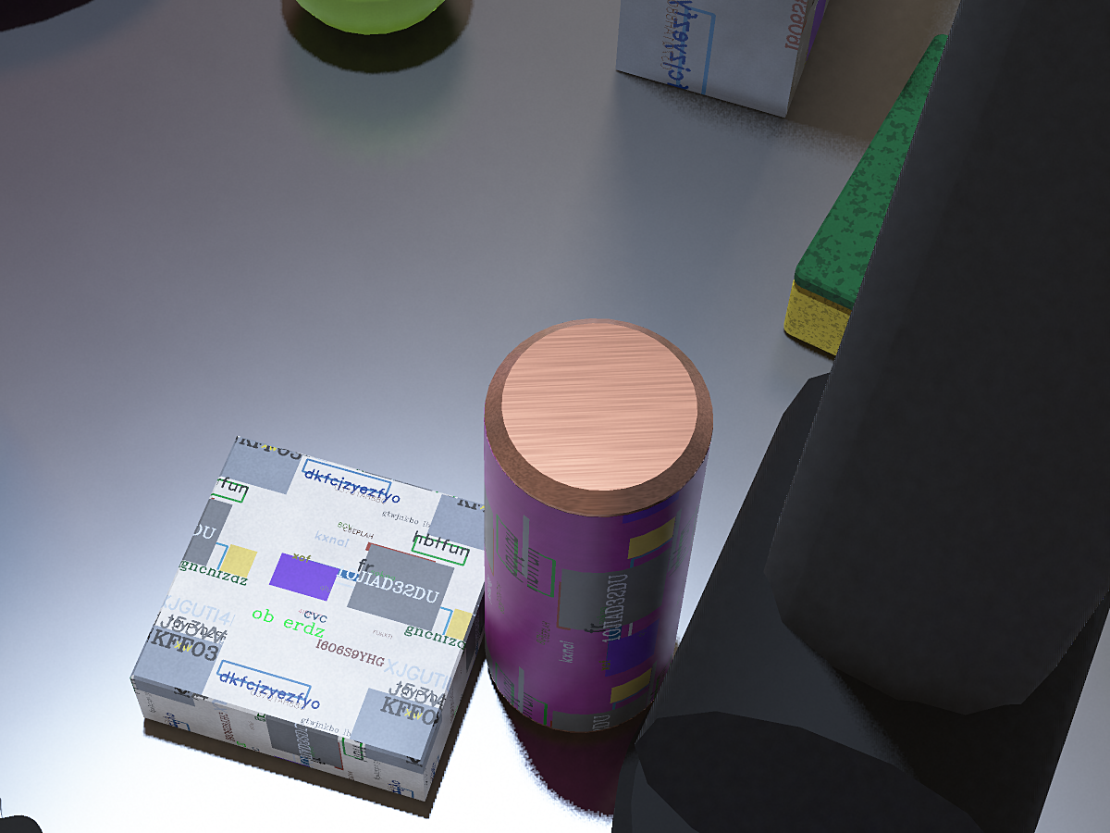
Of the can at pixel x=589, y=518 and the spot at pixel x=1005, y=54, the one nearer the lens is the spot at pixel x=1005, y=54.
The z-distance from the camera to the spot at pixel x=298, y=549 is 58.4 cm.
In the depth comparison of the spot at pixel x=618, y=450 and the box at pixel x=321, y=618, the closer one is the spot at pixel x=618, y=450.
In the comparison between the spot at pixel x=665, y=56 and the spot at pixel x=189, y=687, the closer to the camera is the spot at pixel x=189, y=687.
